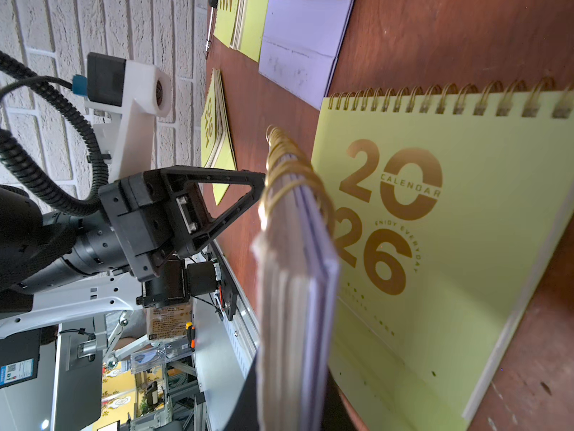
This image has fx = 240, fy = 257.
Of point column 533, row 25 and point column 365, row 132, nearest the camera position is point column 533, row 25.
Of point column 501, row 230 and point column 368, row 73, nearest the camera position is point column 501, row 230.
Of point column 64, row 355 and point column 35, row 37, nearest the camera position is point column 35, row 37.
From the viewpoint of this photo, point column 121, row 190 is 6.9 inches away.
